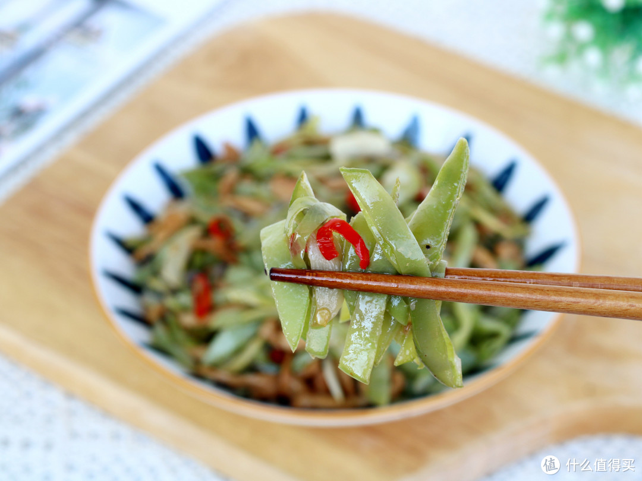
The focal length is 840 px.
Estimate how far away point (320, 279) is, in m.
0.228
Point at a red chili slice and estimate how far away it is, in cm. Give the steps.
Position in the image: (348, 237)
Opposite edges: (319, 229), (369, 255)
Size in the image = √((369 - 319)² + (255 - 229)²) = 56 px
True size ≈ 1.6 cm
Depth = focal length · true size / size in the image = 840 · 1.6 / 56 = 24.0 cm
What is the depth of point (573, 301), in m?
0.224
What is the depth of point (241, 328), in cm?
34.6
